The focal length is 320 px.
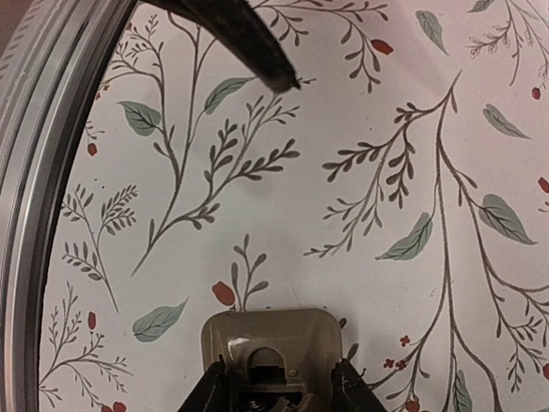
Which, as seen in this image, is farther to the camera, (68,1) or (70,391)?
(68,1)

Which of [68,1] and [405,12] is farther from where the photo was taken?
[68,1]

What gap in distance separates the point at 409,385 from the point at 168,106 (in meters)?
0.162

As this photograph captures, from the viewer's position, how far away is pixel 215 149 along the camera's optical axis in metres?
0.137

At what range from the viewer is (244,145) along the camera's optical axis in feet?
0.443

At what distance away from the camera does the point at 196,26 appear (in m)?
0.157

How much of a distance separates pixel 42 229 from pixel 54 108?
0.076m

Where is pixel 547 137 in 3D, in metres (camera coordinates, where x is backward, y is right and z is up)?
(-0.112, 0.130, 0.033)

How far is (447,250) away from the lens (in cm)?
11.2

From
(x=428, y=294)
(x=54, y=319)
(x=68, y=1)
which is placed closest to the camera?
(x=428, y=294)

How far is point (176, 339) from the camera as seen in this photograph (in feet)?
0.398

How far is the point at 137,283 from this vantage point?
0.424ft

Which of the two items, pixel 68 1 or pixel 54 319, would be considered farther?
pixel 68 1

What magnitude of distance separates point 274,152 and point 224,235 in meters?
0.040

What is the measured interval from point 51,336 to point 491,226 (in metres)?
0.215

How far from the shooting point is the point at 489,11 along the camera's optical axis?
0.132m

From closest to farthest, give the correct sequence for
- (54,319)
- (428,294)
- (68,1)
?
1. (428,294)
2. (54,319)
3. (68,1)

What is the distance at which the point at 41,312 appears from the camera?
13.9 cm

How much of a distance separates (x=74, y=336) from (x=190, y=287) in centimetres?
7.2

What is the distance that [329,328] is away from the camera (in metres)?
0.097

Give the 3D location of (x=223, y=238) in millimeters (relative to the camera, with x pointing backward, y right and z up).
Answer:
(-127, -21, -13)

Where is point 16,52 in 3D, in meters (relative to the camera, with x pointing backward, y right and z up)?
(-0.192, -0.222, 0.133)

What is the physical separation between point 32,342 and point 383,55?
0.795 ft
